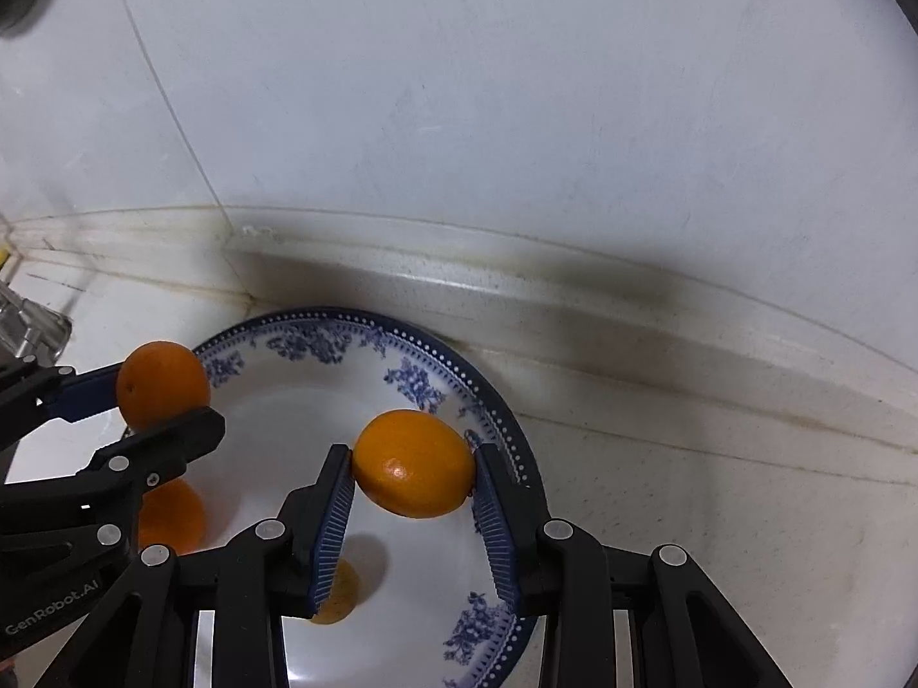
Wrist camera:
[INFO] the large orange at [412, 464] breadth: 3.5 centimeters
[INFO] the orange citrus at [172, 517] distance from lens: 12.9 centimeters
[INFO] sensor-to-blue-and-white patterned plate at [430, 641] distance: 12.0 centimeters
